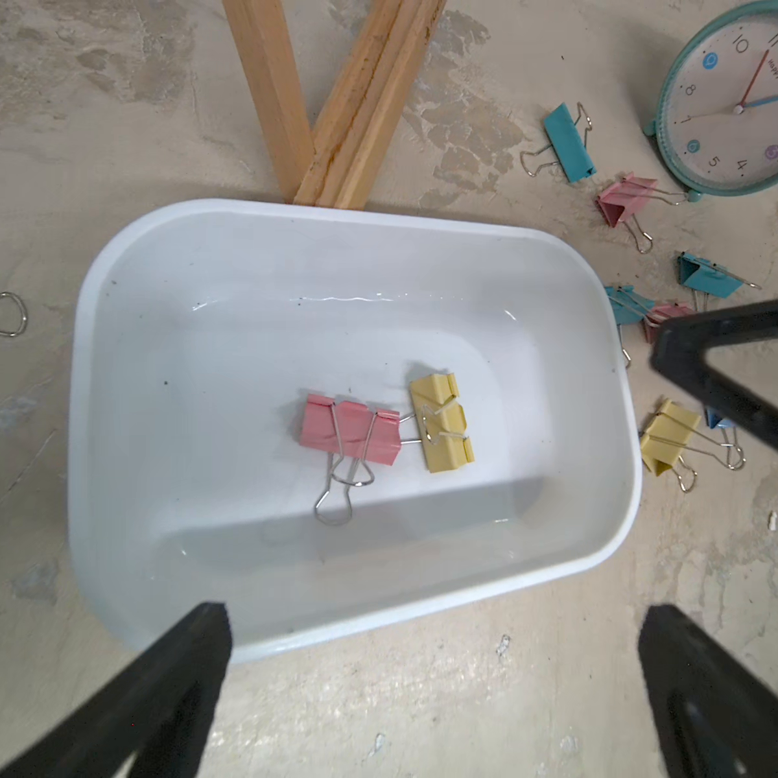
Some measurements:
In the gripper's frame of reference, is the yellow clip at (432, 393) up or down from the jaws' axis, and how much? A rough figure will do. For the arm to point straight at the yellow clip at (432, 393), its up/down shift in gripper coordinates is 3 cm down.
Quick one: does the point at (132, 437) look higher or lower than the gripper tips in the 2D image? In the 2D image, the point at (132, 437) appears higher than the gripper tips.
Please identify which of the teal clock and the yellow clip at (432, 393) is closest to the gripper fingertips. Of the teal clock and the yellow clip at (432, 393), the one with less distance to the fingertips is the yellow clip.
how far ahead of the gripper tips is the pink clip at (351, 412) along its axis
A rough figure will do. In the gripper's forward direction, the gap from the tips to the pink clip at (351, 412) measures 13 cm.
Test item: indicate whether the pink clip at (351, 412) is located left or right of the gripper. In this image, the pink clip at (351, 412) sits on the gripper's left.
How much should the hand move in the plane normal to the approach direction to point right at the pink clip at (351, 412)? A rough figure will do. In the gripper's frame, pointing the fingers straight at the pink clip at (351, 412) calls for a shift of 5 cm left and 3 cm down.
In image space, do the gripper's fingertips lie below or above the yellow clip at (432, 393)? The gripper's fingertips appear below the yellow clip at (432, 393) in the shot.
